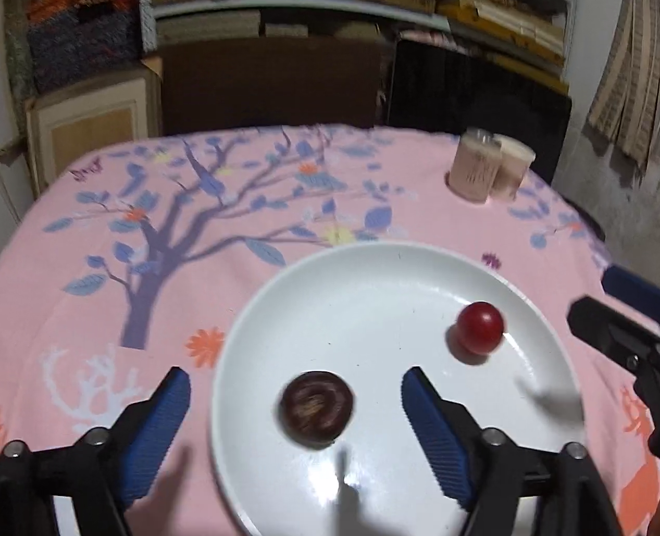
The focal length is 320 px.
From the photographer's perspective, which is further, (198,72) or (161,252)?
(198,72)

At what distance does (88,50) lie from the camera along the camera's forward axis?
0.80 meters

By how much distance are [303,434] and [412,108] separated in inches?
48.70

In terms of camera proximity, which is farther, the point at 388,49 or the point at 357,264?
the point at 388,49

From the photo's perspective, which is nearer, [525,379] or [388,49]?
[525,379]

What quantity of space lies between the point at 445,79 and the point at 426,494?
51.44 inches

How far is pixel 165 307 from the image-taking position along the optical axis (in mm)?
229

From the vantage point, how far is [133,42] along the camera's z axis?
855mm

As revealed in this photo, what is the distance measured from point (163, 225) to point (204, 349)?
163mm

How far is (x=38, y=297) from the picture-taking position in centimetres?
20.4

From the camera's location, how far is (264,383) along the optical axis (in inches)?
7.12

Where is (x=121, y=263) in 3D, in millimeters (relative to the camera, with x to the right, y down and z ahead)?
(-195, -7, 256)

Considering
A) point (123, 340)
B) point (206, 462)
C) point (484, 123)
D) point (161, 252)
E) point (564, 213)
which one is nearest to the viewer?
point (206, 462)

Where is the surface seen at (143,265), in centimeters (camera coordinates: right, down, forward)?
(-17.0, -0.4, 25.8)

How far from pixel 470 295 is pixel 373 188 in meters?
0.20

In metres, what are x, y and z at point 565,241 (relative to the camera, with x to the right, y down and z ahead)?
(0.346, -0.045, 0.375)

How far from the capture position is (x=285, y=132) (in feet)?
1.62

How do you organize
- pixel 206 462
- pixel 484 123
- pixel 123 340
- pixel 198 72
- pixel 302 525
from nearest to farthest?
pixel 302 525, pixel 206 462, pixel 123 340, pixel 198 72, pixel 484 123

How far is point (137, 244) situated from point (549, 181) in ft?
6.10

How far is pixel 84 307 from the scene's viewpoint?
213 mm

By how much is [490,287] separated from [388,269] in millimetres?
91

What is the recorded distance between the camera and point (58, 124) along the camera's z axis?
83.2 centimetres

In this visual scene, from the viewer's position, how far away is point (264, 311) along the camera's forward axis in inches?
7.92
